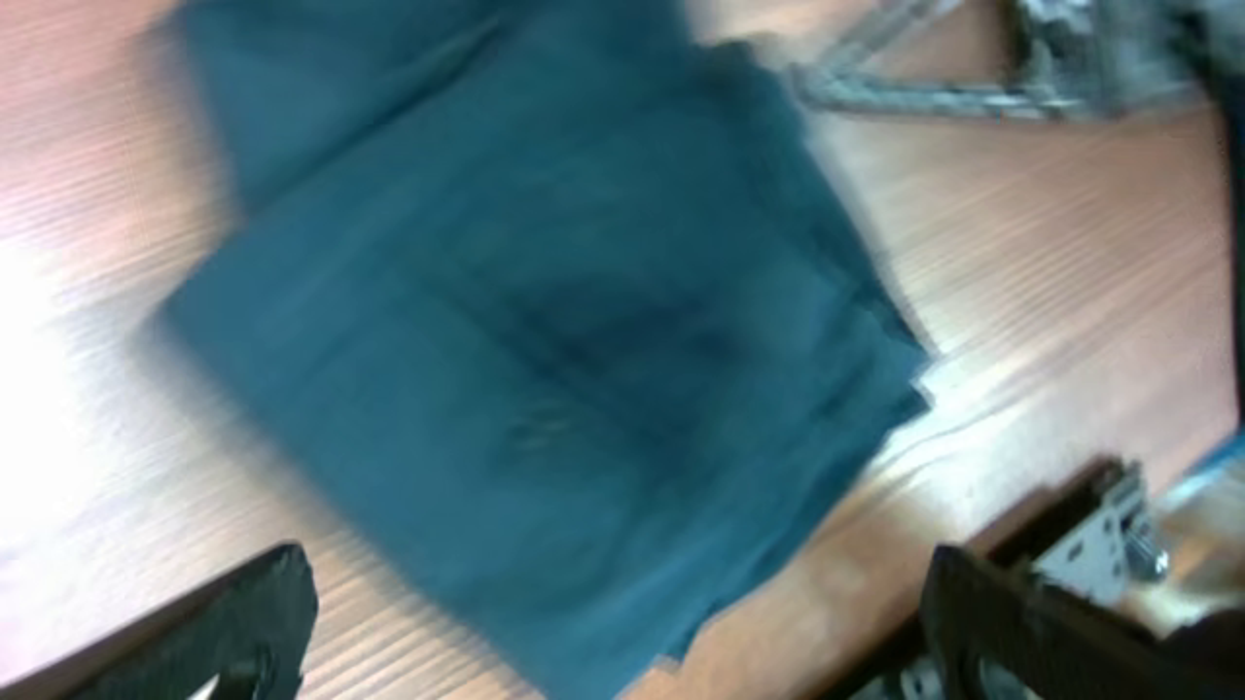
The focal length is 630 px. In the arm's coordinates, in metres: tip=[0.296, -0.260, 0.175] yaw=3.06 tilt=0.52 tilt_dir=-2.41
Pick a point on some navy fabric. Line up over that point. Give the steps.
Navy fabric: pixel (537, 312)
Where the gripper would land: (459, 391)
Gap right in the image ≈ 0.033 m
Gap up in the image ≈ 0.034 m
Image right, in the arm's axes = (cos(yaw), sin(yaw)) = (cos(3.06), sin(3.06)) = (-0.997, 0.082)
Image up, in the arm's axes = (-sin(yaw), cos(yaw)) = (-0.082, -0.997)
Move = gap right × image right + gap up × image up = 0.033 × (-0.997, 0.082) + 0.034 × (-0.082, -0.997) = (-0.036, -0.031) m
New position = tip + move = (0.296, -0.260) + (-0.036, -0.031) = (0.260, -0.291) m
Length of the move = √((-0.036)² + (-0.031)²) = 0.048 m
Lined up already (within 0.02 m)? 0.048 ≥ 0.02, so no
